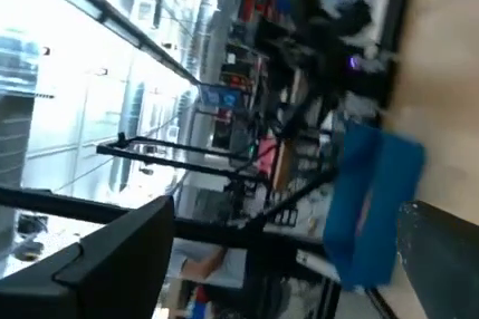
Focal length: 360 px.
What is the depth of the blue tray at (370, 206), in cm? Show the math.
True size ≈ 25.1 cm
Edge pixels: (353, 289), (388, 132)
Size in the image = √((388 - 353)² + (289 - 132)²) = 161 px
Depth = focal length × true size / size in the image = 360 × 25.1 / 161 = 56.1 cm
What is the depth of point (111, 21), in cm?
327.0
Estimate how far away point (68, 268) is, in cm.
6.3
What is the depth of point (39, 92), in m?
2.88
